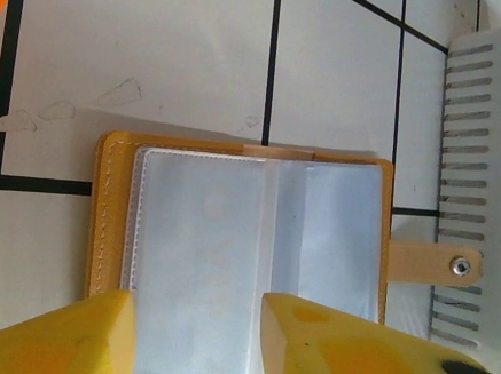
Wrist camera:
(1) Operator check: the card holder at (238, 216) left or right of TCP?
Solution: Right, I think.
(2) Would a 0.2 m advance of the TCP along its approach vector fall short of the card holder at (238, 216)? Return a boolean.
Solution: false
